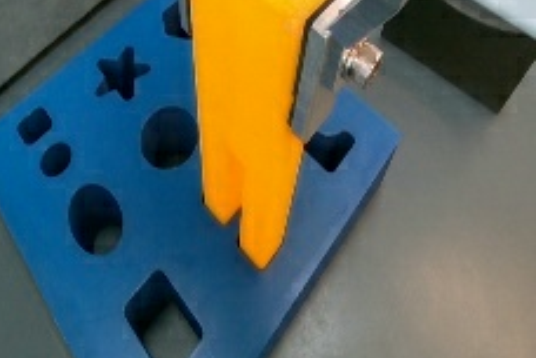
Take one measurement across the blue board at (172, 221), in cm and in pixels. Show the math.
Actual size ≈ 23.9 cm
Edge pixels: (7, 114), (297, 303)
Size in the image = √((297 − 7)² + (303 − 114)²) = 346 px
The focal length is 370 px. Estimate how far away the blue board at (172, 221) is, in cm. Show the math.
Distance from the camera = focal length × actual size / size in the image = 370 × 23.9 / 346 = 25.6 cm
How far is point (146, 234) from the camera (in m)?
0.24
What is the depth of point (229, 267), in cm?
22.5
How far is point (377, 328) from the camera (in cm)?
25.2
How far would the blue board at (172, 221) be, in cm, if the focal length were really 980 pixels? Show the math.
Distance from the camera = focal length × actual size / size in the image = 980 × 23.9 / 346 = 67.7 cm
